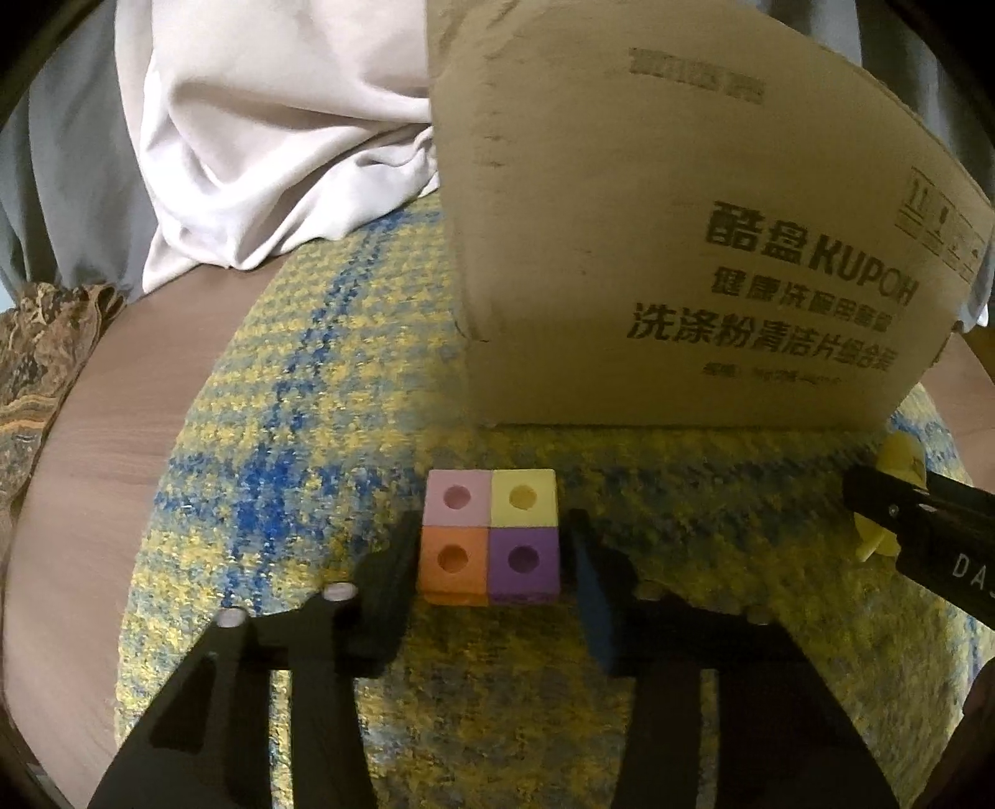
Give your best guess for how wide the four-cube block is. For the four-cube block, the width is 3.9 cm.
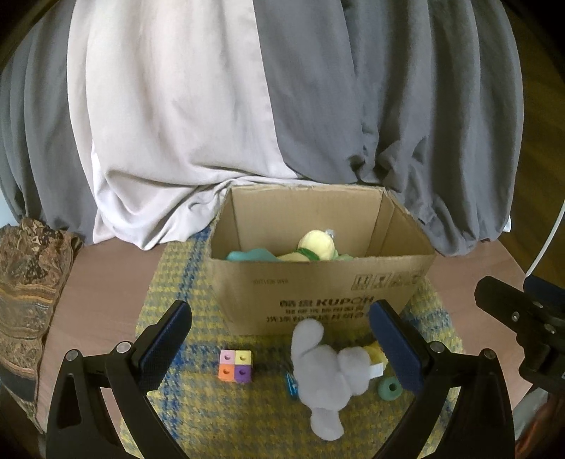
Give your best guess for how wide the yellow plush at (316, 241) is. For the yellow plush at (316, 241), the width is 3.6 cm.
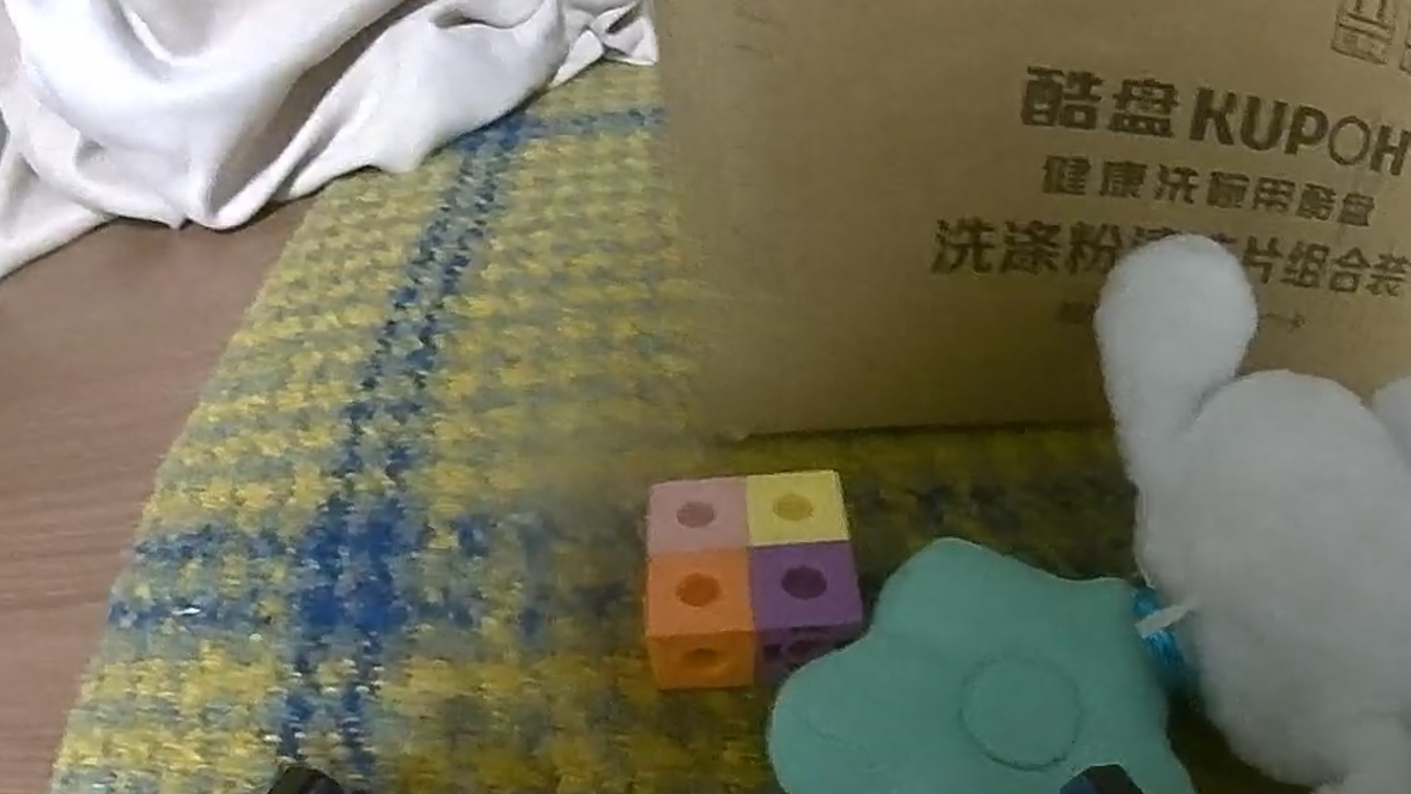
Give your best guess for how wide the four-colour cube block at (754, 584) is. For the four-colour cube block at (754, 584), the width is 4.0 cm.
